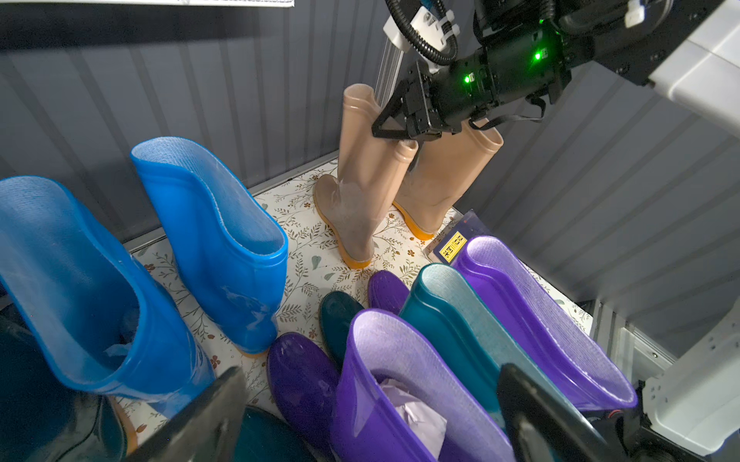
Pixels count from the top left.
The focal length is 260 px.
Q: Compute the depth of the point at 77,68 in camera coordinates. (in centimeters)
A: Somewhere near 30.3 centimeters.
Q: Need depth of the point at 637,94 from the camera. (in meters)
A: Depth: 0.427 meters.
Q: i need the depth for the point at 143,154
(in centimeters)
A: Roughly 21.6 centimeters from the viewpoint.
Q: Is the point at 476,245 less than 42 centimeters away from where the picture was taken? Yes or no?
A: yes
